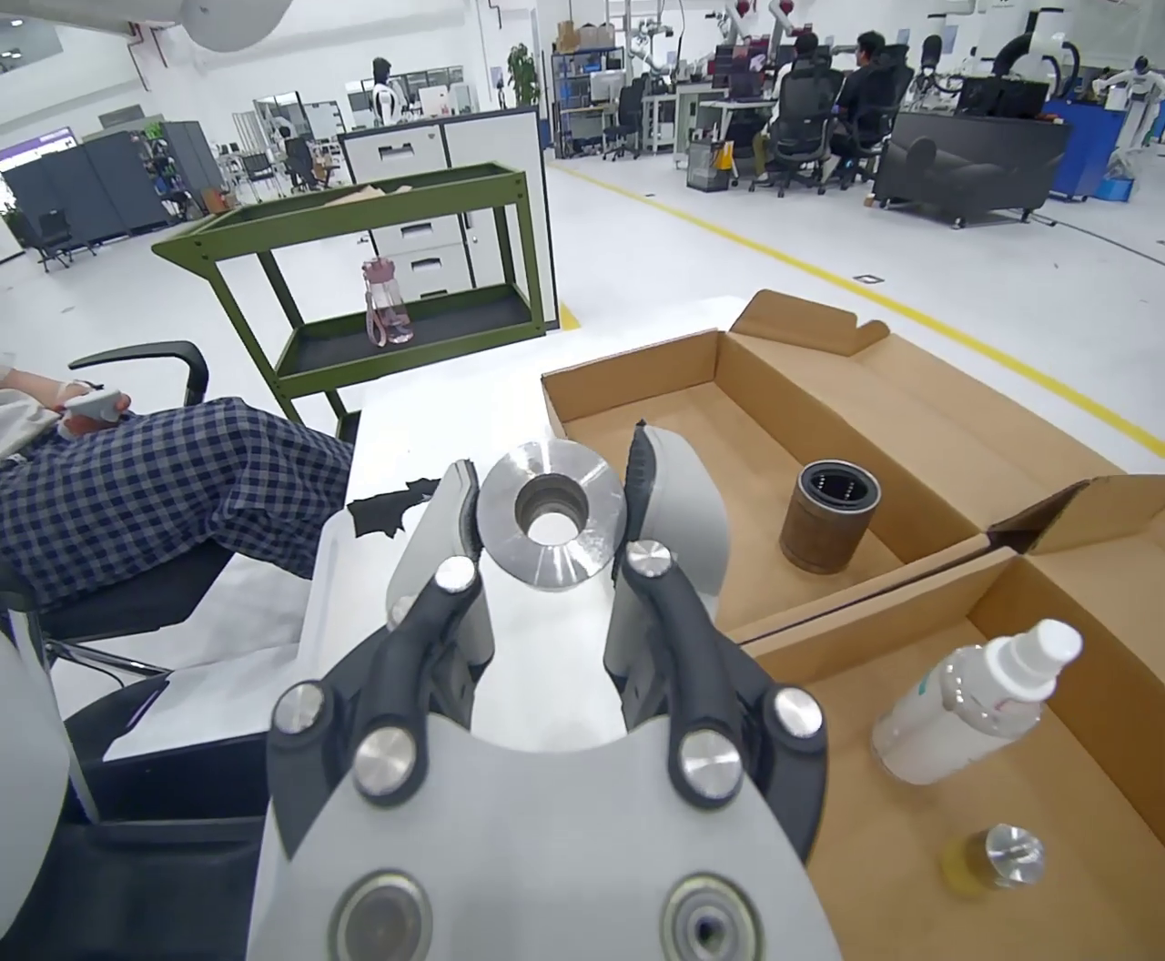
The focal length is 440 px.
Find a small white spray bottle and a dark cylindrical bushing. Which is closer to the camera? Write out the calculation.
Small white spray bottle: pixel (973, 703), depth ~ 16.3 cm
Dark cylindrical bushing: pixel (825, 518), depth ~ 28.4 cm
Compare the depths: 16.3 < 28.4
Closer: small white spray bottle
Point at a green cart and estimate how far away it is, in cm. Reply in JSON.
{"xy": [364, 215], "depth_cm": 79.8}
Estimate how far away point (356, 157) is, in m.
1.43
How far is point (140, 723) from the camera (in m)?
0.53
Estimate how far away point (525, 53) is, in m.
4.77
